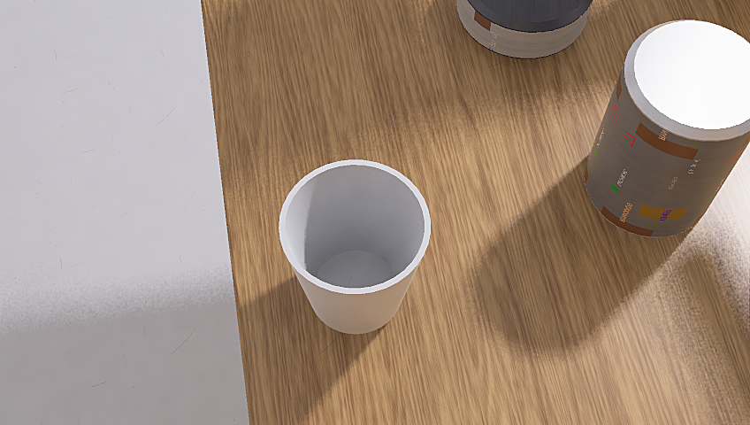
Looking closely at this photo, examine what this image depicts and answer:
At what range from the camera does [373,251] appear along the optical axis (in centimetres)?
56.1

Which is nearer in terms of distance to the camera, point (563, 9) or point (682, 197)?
point (682, 197)

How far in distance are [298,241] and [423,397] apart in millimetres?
106

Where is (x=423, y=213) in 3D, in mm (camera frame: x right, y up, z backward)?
(24, -1, -490)

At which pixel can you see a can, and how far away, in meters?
(671, 128), 0.482 meters

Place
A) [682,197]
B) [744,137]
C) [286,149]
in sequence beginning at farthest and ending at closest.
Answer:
1. [286,149]
2. [682,197]
3. [744,137]

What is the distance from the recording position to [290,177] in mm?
590

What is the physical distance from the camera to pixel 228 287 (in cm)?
131.0

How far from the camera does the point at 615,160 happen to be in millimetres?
533

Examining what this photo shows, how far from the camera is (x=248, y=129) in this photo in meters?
0.606

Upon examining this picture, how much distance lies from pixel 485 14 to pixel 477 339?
202mm

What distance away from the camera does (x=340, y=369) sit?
1.750ft

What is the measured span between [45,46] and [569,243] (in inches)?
44.71

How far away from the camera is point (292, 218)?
49.9 cm

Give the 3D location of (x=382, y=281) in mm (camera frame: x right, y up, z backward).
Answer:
(4, -38, -554)

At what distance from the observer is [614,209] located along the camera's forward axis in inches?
22.10

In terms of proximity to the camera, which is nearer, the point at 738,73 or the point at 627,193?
the point at 738,73

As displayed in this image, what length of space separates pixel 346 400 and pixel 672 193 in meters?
0.203
